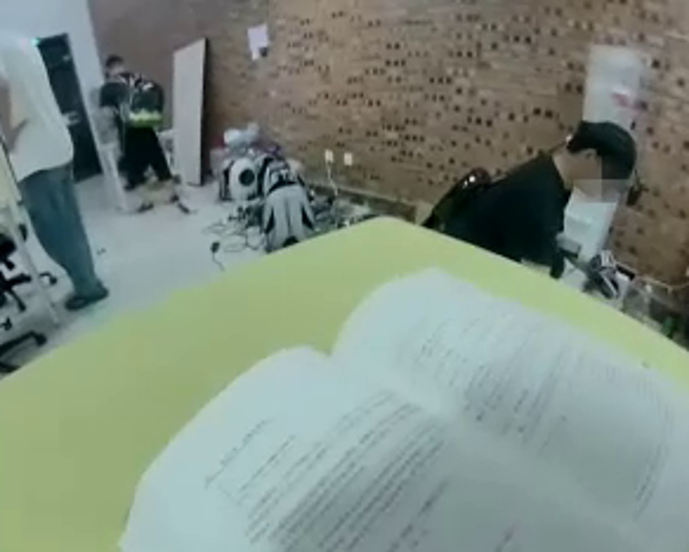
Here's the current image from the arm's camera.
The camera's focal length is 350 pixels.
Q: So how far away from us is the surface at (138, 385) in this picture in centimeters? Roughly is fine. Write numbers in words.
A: Twenty-eight centimetres.
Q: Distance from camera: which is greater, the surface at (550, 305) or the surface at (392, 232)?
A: The surface at (392, 232).
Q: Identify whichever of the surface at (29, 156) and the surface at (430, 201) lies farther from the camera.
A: The surface at (430, 201).
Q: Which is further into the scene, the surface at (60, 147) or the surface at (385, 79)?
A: The surface at (385, 79).
